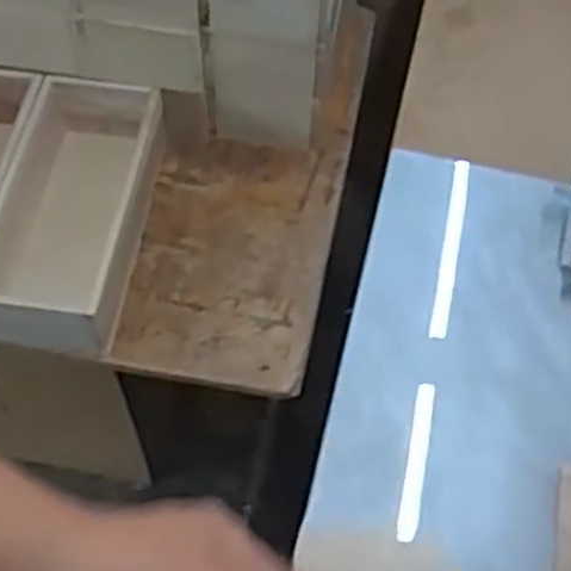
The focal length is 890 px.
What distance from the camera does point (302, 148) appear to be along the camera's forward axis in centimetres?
91.9

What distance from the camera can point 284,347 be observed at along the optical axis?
81.4 centimetres

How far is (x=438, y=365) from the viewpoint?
1.780 feet

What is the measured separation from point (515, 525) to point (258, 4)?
0.487 metres

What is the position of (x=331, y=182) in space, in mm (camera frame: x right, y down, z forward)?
(48, -105, 905)

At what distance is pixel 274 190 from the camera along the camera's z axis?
898mm

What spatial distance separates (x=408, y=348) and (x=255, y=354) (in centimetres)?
28.2

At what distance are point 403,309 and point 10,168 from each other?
42.1 cm

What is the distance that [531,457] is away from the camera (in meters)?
0.521

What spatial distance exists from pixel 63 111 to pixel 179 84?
0.450ft

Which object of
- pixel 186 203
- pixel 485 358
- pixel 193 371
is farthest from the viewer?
pixel 186 203

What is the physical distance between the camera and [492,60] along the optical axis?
0.693 meters

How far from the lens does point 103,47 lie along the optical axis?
819mm

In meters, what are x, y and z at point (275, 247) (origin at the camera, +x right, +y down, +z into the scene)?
(-0.008, -0.037, 0.859)

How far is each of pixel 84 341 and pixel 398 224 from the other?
338 mm

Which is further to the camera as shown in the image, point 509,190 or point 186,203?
point 186,203

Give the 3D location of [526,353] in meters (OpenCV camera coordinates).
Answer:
(0.151, 0.042, 0.554)

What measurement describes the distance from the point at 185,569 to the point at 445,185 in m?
0.325

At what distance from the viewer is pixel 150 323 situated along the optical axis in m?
0.833

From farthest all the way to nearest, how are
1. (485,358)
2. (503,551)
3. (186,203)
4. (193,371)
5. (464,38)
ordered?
(186,203) → (193,371) → (464,38) → (485,358) → (503,551)

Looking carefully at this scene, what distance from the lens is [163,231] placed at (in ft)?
2.849

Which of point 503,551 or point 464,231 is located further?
point 464,231

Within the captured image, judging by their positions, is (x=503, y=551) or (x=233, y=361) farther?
(x=233, y=361)
